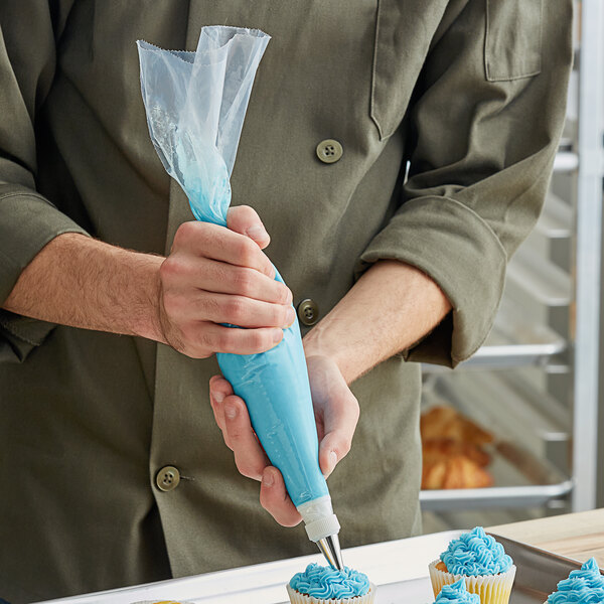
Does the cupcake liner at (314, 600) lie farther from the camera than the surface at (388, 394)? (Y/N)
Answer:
N.
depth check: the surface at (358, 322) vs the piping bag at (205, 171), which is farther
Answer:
The surface at (358, 322), it's more distant.
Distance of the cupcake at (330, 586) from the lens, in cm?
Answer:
Depth: 110.9 cm.
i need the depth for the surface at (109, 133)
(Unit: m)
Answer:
Looks like 1.275 m.
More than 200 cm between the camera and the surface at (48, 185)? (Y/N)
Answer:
N.
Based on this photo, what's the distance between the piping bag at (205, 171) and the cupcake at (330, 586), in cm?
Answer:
It comes to 34.5 cm.
